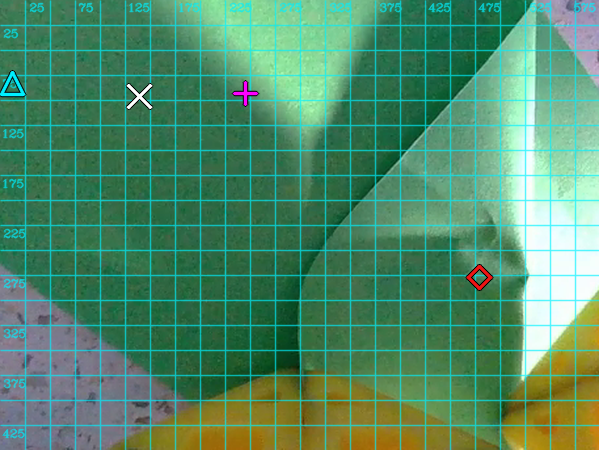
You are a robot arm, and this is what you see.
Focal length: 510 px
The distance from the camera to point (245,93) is 0.08 m.
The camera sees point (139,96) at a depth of 0.08 m.
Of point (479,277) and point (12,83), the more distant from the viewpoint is point (479,277).
